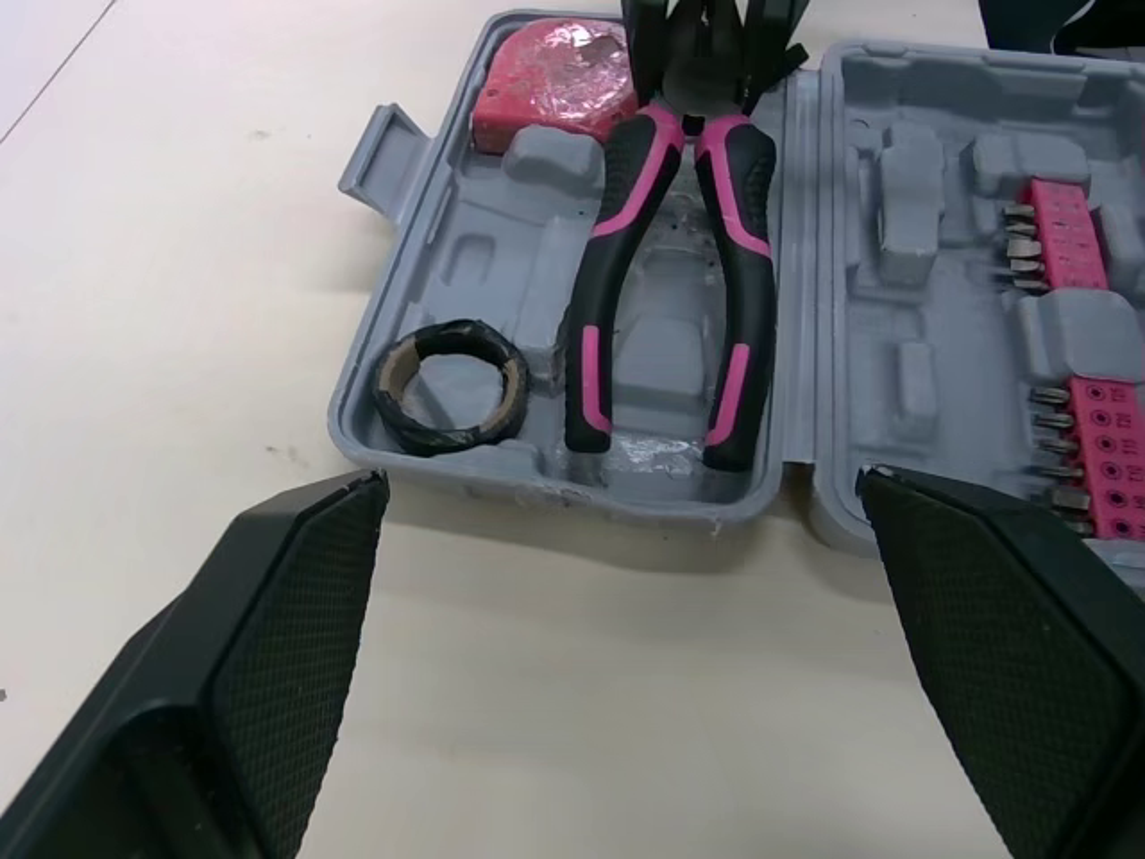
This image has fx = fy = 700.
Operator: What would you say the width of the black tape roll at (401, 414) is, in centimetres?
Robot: Approximately 4.4 centimetres
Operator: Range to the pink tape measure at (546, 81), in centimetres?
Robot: Approximately 25.9 centimetres
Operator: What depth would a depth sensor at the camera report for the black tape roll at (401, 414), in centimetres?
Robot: Approximately 19.6 centimetres
